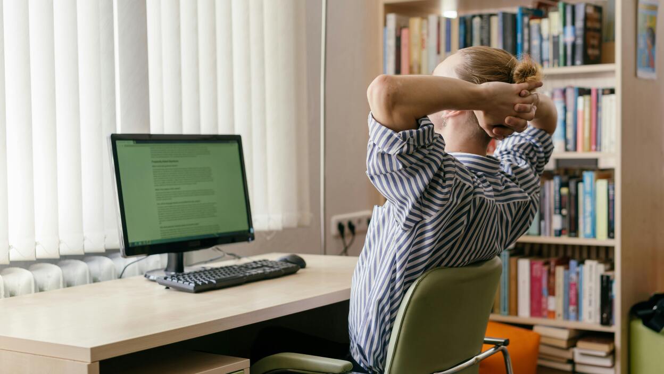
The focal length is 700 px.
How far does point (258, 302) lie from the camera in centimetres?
143

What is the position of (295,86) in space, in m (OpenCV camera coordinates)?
(-0.13, -0.36, 2.49)

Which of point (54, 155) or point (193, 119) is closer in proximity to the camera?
point (54, 155)

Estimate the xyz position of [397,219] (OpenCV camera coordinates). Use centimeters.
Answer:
(12, 6, 126)

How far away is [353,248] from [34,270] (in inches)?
61.9

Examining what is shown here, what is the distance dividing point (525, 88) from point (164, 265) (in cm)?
120

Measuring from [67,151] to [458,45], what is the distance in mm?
1810

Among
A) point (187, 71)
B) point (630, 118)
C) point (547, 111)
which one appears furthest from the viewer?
point (630, 118)

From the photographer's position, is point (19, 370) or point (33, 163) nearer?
point (19, 370)

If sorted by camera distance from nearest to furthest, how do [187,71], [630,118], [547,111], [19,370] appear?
[19,370] < [547,111] < [187,71] < [630,118]

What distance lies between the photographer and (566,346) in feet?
8.96

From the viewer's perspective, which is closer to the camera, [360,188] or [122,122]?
[122,122]

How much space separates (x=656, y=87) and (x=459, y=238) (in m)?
1.97

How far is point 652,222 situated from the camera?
2.87 m

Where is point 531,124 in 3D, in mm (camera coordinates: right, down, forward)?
(481, -150, 1688)

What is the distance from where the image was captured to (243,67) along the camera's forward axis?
2.29 m

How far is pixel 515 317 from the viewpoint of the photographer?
2.86 m

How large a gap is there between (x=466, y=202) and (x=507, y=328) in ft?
5.23

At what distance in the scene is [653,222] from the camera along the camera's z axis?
2.87 metres

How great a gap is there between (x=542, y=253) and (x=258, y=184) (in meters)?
1.37

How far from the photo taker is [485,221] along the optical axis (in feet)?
4.38

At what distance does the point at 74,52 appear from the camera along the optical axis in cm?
175

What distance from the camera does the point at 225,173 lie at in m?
1.87
